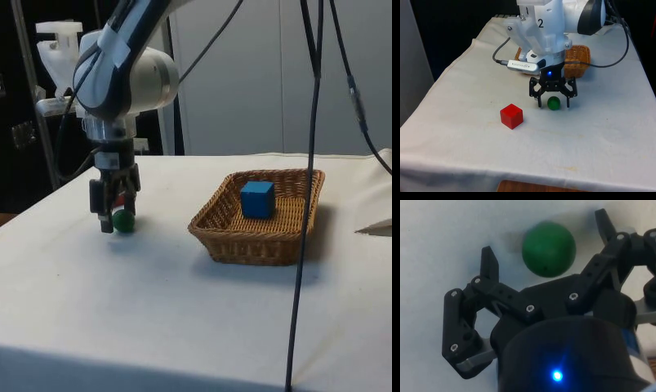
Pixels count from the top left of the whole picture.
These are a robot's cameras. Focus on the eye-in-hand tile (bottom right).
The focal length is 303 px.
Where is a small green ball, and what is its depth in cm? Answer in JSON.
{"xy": [549, 249], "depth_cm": 22.3}
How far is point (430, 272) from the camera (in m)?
0.300
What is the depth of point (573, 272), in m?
0.285
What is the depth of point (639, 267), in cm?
27.6
